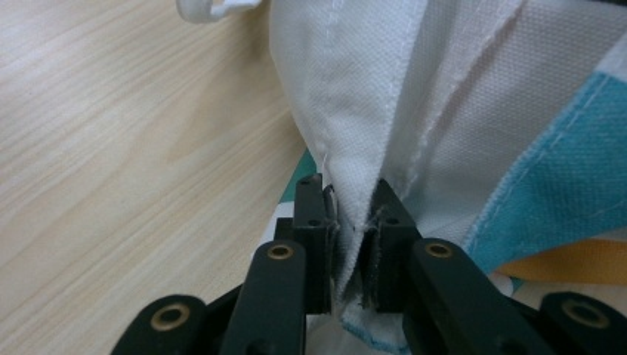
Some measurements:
Query: What's the camera depth reading for point column 596, row 178?
Result: 9.2 centimetres
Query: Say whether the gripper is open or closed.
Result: The gripper is closed on a fold of fabric.
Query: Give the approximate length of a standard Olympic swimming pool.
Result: 50 metres
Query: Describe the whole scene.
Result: A black gripper is pinching a piece of cloth over a pale, wood-grained surface. The cloth is mostly white, with areas of blue and orange to the right and a bit of green to the left. Part of a small white object or loop shows at the top edge.
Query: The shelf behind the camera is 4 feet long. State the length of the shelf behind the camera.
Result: The shelf is 4 feet long.
Query: What is the depth value of point column 454, row 21?
Result: 7.8 centimetres
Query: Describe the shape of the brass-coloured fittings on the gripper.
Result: They are round, like small rings.
Query: Given point column 302, row 163 and the white fabric seen at column 370, row 111, return the one closer to the camera.
Result: The white fabric seen at column 370, row 111
